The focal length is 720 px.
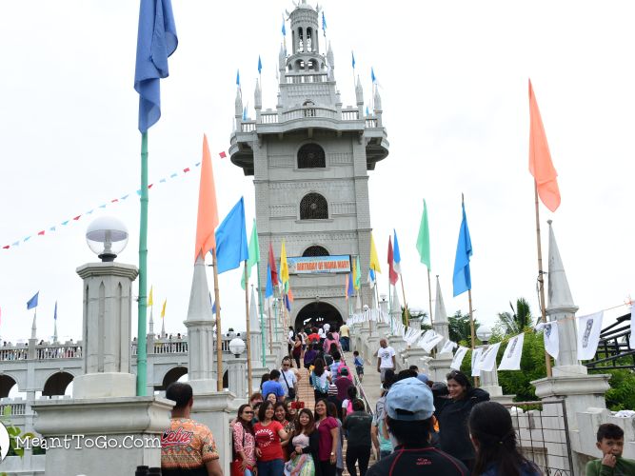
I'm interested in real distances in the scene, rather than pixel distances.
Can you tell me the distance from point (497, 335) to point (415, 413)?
29545 mm

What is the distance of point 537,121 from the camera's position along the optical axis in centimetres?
1222

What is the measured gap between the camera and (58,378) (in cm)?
3949

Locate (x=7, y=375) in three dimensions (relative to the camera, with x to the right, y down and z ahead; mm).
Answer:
(-15541, 6887, 36129)

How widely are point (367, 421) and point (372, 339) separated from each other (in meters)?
16.7

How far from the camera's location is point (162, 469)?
5.41 meters

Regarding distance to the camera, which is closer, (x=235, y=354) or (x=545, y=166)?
(x=545, y=166)

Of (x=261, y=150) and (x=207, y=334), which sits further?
(x=261, y=150)

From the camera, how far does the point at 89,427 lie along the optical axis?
16.7 feet

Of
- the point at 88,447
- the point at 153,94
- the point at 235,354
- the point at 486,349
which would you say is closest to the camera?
the point at 88,447

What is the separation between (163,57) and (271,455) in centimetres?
434

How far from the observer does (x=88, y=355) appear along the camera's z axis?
5.51m

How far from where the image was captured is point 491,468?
3.34 m

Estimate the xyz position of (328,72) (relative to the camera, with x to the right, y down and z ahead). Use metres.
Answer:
(0.76, -10.96, 48.10)

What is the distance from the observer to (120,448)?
5096 millimetres

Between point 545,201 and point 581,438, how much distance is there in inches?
173

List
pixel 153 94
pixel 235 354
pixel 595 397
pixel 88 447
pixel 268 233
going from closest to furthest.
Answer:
pixel 88 447, pixel 153 94, pixel 595 397, pixel 235 354, pixel 268 233

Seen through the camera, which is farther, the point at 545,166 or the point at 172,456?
the point at 545,166

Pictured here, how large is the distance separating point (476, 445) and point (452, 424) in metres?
2.42

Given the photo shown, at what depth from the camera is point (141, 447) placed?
16.7 feet

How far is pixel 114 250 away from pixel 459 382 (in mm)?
2964

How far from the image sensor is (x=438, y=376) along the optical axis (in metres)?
14.8

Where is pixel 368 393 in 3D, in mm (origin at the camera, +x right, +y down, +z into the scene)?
(1294, 3920, 18264)
